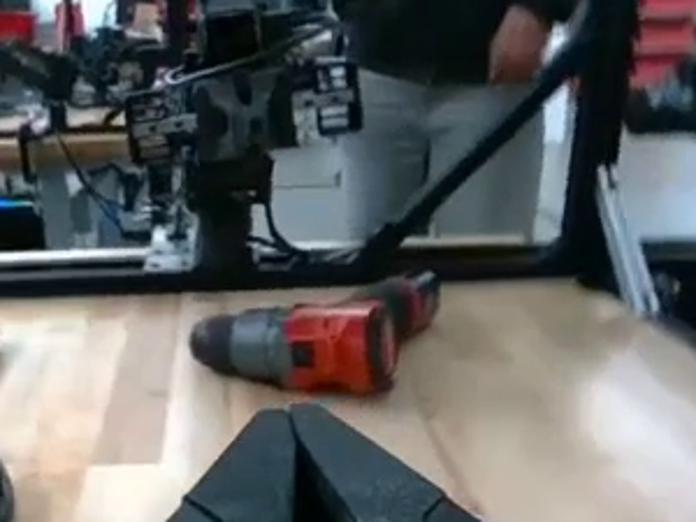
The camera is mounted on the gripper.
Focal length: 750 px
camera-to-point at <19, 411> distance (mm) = 496
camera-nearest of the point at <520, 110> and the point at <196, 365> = point at <196, 365>
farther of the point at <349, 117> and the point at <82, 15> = point at <82, 15>
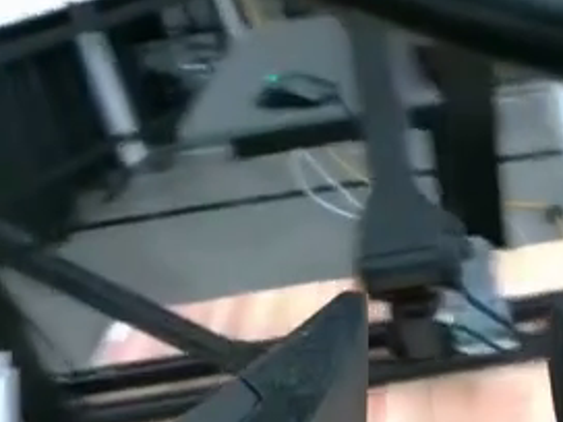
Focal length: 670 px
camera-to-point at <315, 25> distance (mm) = 1288
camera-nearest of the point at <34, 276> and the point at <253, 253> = point at <34, 276>
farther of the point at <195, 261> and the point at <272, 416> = point at <195, 261>
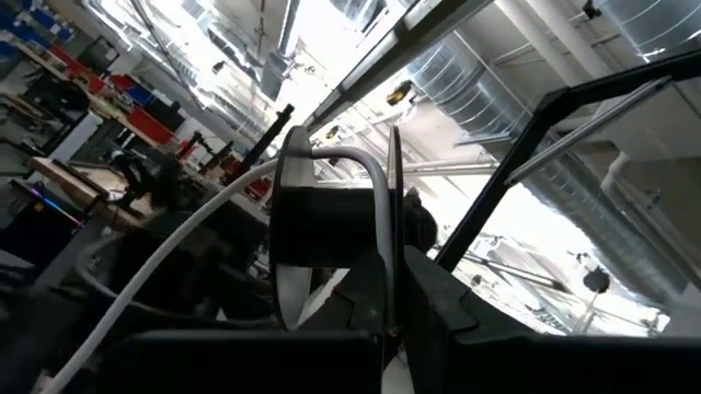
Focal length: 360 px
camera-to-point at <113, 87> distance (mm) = 4418
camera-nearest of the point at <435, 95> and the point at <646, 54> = point at <646, 54>
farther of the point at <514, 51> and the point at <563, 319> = point at <563, 319>
